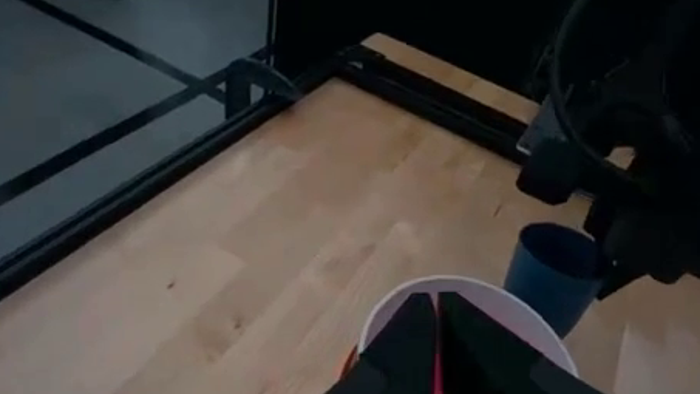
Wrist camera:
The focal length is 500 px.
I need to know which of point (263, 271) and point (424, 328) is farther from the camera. From the camera's viewpoint, the farther of point (263, 271) and point (424, 328) is point (263, 271).
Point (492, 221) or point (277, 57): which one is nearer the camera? Of point (492, 221) and point (277, 57), the one in front from the camera's view is point (492, 221).
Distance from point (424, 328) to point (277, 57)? The vector from point (277, 57) to point (424, 328) has a length of 190.3 cm.
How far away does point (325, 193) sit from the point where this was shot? In this image, the depth of point (325, 193) is roughly 56.5 cm.
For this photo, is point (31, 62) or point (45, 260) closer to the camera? Comparing point (31, 62) with point (45, 260), the nearer to the camera is point (45, 260).
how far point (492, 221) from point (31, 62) As the crow flies, point (492, 221) to point (31, 62) is 215.0 cm.
